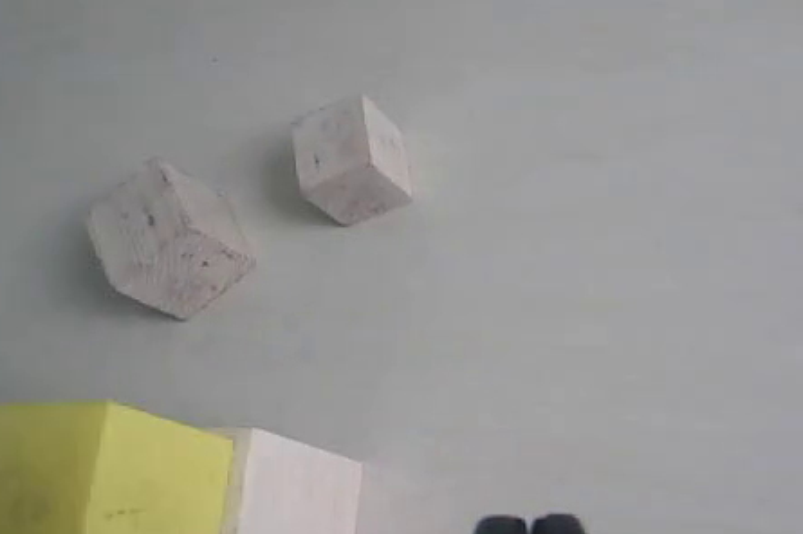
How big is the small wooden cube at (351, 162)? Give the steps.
Physical size: about 5.5 cm
Opposite edges: (330, 104), (371, 216)
Size in pixels = sqrt((371 - 330)^2 + (216 - 104)^2) = 119 px
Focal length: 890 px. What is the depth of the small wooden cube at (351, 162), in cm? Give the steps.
Depth = focal length * physical size / size in pixels = 890 * 5.5 / 119 = 41.1 cm
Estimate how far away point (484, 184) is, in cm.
42.0
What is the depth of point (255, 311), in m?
0.453
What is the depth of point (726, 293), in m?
0.359
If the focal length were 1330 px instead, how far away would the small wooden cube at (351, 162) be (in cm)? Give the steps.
Depth = focal length * physical size / size in pixels = 1330 * 5.5 / 119 = 61.5 cm
